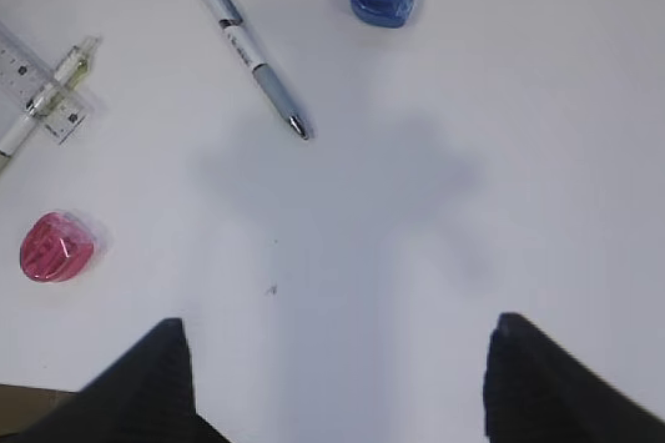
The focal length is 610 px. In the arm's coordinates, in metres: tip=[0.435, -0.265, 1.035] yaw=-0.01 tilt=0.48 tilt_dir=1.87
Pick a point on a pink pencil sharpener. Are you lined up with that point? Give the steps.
Pink pencil sharpener: pixel (59, 246)
Spot straight below the gripper: (391, 258)
Gap right in the picture: about -0.203 m
Gap up in the picture: about 0.009 m
Picture right, in the arm's axes = (cos(yaw), sin(yaw)) = (cos(-0.01), sin(-0.01)) = (1.000, -0.010)
Picture up, in the arm's axes = (-sin(yaw), cos(yaw)) = (0.010, 1.000)
Move = gap right * picture right + gap up * picture up = -0.203 * (1.000, -0.010) + 0.009 * (0.010, 1.000) = (-0.203, 0.011) m
Goal = tip + move = (0.435, -0.265) + (-0.203, 0.011) = (0.232, -0.254) m
Distance to move = sqrt((-0.203)^2 + 0.011^2) = 0.203 m
Lined up (within 0.02 m)? 0.203 >= 0.02, so no
